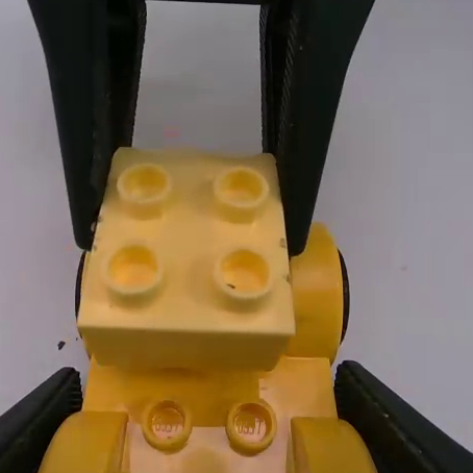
Range to the pale yellow block located at (163, 306)? [meters] Just the number. 0.065
Does a 0.014 m opening suffice to grasp the pale yellow block located at (163, 306) across its width? Reply YES or NO. NO
